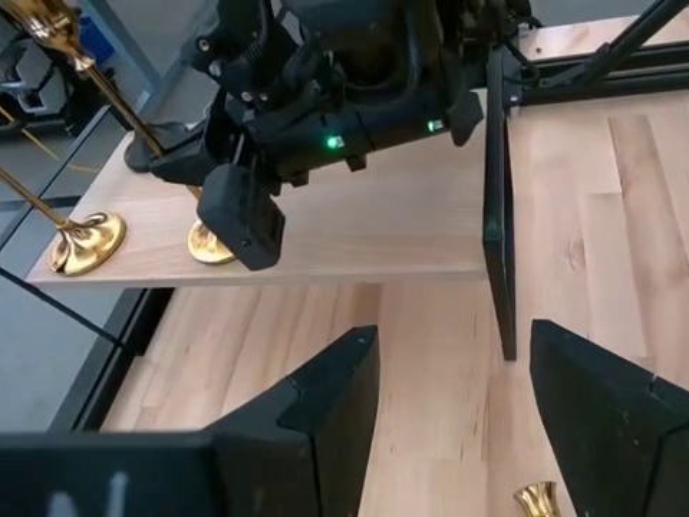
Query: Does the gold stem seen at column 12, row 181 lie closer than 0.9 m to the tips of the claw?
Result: Yes.
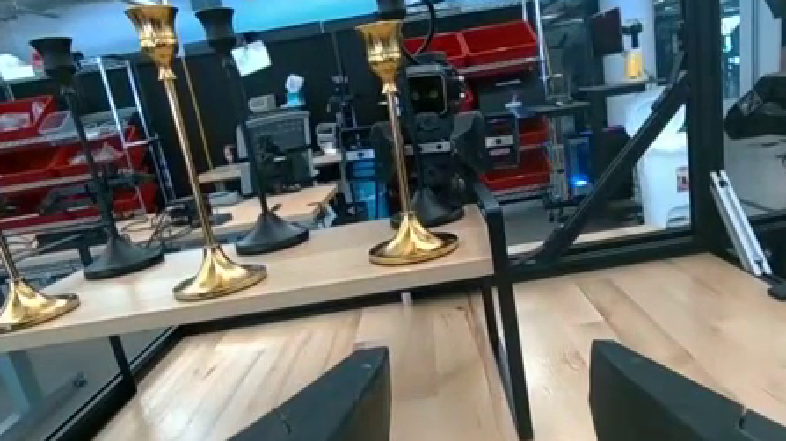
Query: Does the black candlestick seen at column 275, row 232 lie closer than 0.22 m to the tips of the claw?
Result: No.
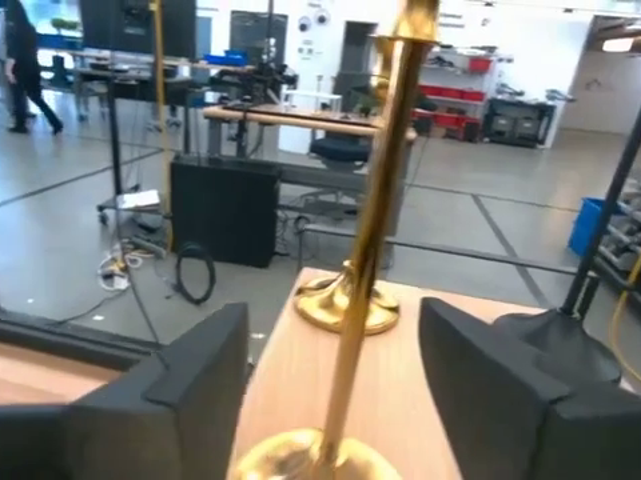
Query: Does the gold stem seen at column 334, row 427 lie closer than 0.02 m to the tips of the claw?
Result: No.
